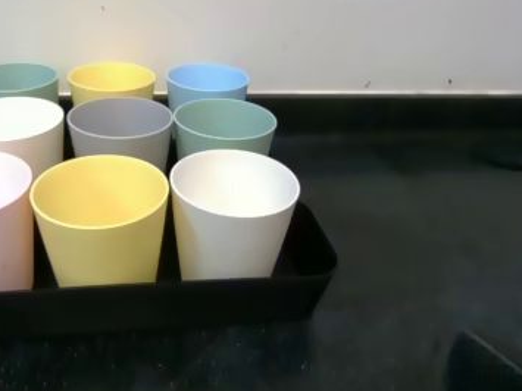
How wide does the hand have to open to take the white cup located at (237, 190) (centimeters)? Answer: Maybe 6.3 cm.
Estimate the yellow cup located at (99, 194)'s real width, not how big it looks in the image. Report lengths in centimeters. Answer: About 6.4 cm, judging by the image.
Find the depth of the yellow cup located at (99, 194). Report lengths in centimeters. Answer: Somewhere near 29.4 cm.
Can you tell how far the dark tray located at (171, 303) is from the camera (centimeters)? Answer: Looks like 27.2 cm.
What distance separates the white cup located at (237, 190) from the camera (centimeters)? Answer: It's 30.9 cm away.
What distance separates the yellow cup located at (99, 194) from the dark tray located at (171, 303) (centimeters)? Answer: Approximately 8.0 cm.
